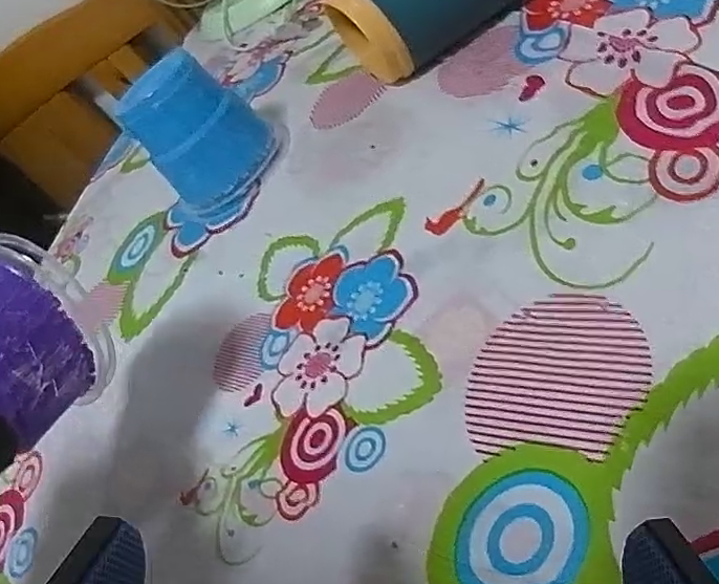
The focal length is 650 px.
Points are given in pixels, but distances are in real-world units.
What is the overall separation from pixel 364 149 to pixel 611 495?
0.704 ft

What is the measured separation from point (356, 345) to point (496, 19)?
8.33 inches

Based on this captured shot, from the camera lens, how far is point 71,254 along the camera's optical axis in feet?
1.508

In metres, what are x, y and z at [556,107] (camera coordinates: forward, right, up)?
(0.258, 0.083, 0.080)

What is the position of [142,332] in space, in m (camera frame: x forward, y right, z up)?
(0.328, -0.115, -0.020)

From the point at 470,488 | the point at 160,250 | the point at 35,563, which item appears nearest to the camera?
the point at 470,488

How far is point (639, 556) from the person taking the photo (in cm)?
10.0

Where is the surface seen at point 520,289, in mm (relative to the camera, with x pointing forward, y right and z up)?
(209, 53, 1)

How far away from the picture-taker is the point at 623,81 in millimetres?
245

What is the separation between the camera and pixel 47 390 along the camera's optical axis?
182 millimetres

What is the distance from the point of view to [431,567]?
0.545ft

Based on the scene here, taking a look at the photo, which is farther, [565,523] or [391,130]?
[391,130]

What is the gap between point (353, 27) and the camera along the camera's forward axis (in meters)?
0.357

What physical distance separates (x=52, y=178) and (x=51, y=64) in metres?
0.268

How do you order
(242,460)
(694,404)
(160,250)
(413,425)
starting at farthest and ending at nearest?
(160,250) → (242,460) → (413,425) → (694,404)

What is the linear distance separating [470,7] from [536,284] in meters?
0.182

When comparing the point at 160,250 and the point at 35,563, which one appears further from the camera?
the point at 160,250

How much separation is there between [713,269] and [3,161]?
1.128 meters

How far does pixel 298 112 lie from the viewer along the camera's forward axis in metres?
0.384

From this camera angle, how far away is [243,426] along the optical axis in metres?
0.242

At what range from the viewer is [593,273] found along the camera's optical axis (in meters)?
0.197

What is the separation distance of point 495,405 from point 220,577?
0.110 meters

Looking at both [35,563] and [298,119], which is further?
[298,119]
